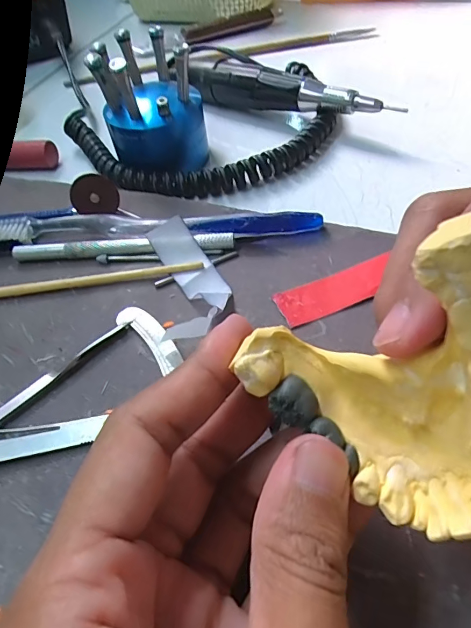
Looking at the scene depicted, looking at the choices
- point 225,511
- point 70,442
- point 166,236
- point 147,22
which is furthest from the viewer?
point 147,22

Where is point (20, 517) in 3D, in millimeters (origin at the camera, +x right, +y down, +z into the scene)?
(-73, 69, 141)

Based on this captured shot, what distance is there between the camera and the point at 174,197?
0.793 ft

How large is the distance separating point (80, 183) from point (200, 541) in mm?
191

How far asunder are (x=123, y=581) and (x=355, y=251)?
6.70 inches

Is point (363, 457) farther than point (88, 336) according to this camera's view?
No

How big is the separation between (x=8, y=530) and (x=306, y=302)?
14.1 cm

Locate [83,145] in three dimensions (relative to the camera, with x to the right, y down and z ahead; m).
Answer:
(-0.102, -0.113, 0.281)

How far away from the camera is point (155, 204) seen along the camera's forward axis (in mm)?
242

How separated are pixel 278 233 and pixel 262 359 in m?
0.123

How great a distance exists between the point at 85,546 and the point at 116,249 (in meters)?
0.159

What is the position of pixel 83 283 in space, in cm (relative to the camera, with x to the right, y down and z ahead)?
(-7.4, -1.5, 20.4)

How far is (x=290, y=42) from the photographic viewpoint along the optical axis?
0.374 meters

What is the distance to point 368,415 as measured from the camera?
10.4cm

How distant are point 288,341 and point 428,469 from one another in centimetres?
4.3

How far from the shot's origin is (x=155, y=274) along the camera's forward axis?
0.204m

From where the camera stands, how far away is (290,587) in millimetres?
77

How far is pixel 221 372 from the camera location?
0.350ft

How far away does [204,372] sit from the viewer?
10.4 cm

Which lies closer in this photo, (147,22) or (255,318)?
(255,318)

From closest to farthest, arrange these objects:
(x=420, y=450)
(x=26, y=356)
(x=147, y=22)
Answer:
(x=420, y=450) → (x=26, y=356) → (x=147, y=22)

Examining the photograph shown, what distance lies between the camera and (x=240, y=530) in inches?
4.57

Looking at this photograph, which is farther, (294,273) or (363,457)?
(294,273)
